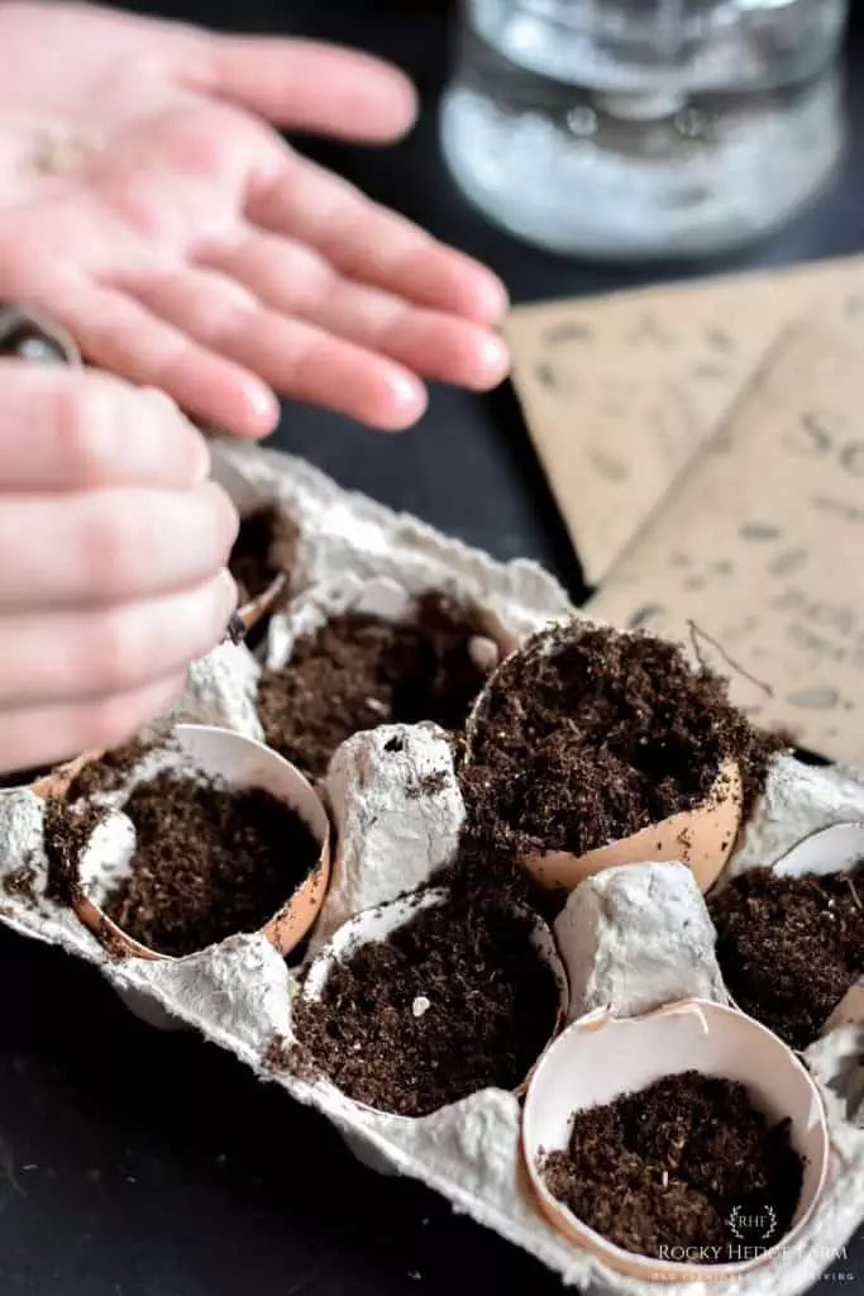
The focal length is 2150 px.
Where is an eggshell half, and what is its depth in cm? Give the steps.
Pixel: (644, 1062)
Opposite edges: (525, 1109), (820, 1102)
Span in pixels = sqrt((820 - 525)^2 + (1109 - 1102)^2) = 295 px
Real span: about 4.0 cm
Depth = focal length * real span / span in pixels = 2150 * 4.0 / 295 = 29.2 cm
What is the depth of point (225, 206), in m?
0.43
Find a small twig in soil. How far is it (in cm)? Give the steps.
Pixel: (724, 656)
Opposite edges: (687, 624), (773, 695)
Span in pixels = sqrt((773 - 687)^2 + (695 - 624)^2) = 112 px
Real span: about 1.9 cm
Depth = focal length * real span / span in pixels = 2150 * 1.9 / 112 = 36.5 cm
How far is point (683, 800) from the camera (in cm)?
30.9
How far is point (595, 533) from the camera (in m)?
0.40
